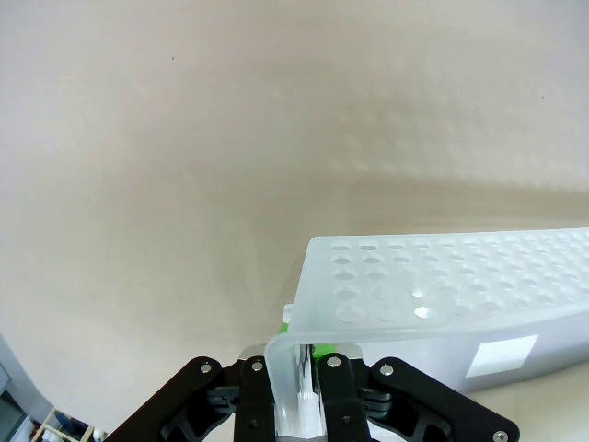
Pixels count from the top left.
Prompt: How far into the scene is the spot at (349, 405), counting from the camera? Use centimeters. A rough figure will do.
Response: 8 cm from the camera.

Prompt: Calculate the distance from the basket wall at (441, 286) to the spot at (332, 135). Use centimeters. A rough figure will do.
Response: The distance is about 8 cm.

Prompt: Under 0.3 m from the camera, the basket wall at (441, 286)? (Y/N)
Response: Y

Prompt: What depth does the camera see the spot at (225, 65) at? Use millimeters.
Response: That's 138 mm.

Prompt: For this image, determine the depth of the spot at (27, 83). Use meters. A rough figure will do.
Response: It's roughly 0.15 m from the lens.

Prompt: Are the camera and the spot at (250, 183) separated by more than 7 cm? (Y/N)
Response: Y

